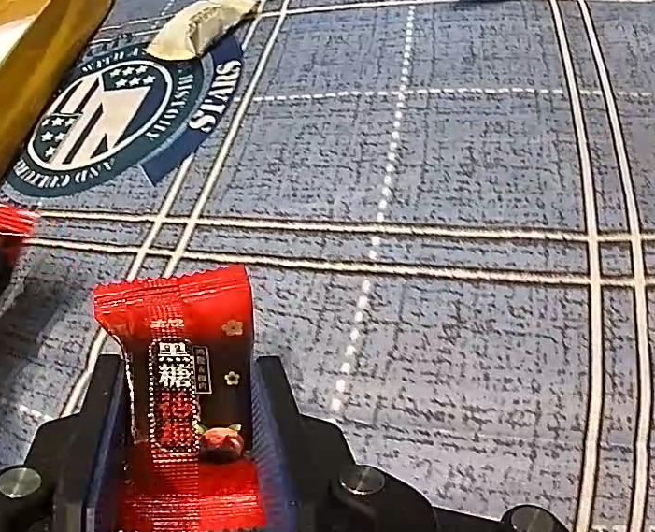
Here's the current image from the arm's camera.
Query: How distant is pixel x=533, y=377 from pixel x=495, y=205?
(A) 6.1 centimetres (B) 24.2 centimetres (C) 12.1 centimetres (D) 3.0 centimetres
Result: (A)
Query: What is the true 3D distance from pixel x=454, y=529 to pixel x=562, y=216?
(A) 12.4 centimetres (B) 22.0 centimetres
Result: (A)
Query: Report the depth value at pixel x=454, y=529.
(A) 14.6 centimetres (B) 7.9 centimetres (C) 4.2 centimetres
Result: (B)
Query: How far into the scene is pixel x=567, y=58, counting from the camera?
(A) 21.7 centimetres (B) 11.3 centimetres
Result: (A)
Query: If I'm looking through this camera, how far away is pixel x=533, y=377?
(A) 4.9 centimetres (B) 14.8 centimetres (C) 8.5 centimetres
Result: (B)
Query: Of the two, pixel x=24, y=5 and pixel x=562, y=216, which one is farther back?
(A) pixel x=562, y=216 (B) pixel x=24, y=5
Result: (B)
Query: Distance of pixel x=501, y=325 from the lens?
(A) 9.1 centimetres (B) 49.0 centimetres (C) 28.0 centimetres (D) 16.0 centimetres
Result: (D)
